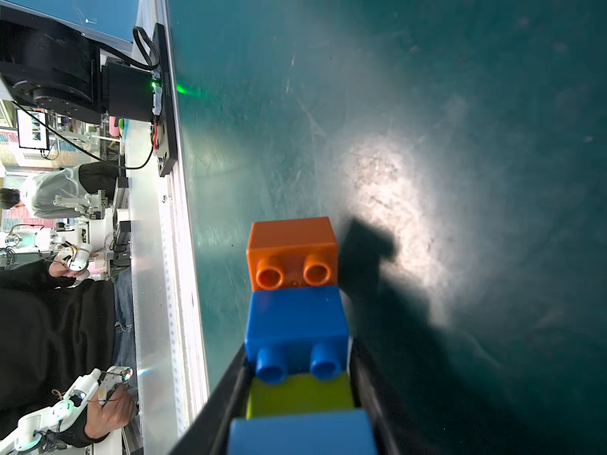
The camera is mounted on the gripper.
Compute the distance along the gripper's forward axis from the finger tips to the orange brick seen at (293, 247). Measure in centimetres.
1.1
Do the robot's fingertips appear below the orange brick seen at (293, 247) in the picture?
yes
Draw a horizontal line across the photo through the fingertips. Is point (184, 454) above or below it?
below
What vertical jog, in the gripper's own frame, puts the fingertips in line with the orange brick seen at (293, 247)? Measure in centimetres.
4.3 up
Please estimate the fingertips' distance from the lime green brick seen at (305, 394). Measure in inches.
0.9
